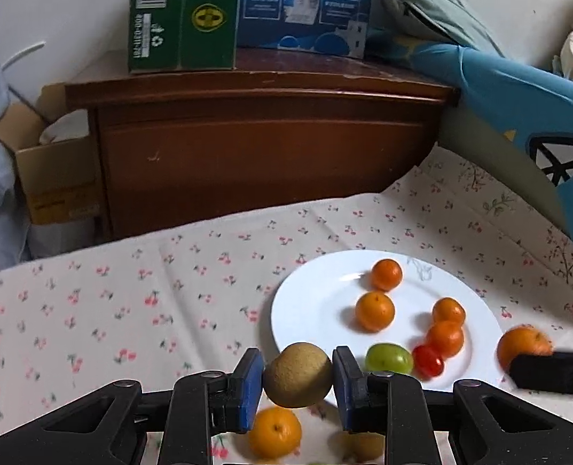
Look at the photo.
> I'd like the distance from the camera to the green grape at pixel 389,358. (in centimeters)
Approximately 26.9cm.
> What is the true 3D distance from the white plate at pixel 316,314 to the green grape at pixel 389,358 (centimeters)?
8.2cm
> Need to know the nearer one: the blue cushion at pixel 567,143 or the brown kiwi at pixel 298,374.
The brown kiwi, it seems.
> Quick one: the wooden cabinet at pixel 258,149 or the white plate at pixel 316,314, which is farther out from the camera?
I'd go with the wooden cabinet.
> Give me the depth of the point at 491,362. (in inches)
Close to 11.2in.
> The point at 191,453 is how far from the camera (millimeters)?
Around 64mm.
